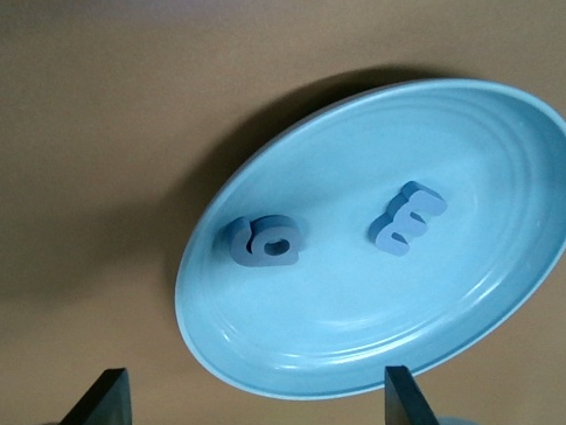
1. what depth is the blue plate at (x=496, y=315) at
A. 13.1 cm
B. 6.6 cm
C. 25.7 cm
C
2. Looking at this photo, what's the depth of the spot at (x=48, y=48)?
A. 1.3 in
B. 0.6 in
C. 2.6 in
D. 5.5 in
D
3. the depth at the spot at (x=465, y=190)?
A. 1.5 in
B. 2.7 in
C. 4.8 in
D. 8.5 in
D
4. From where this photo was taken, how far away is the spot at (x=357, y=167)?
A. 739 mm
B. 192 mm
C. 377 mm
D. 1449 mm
B
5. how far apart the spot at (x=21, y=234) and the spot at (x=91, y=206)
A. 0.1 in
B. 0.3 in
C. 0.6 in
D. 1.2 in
D
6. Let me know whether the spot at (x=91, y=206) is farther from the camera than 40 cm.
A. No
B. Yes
A
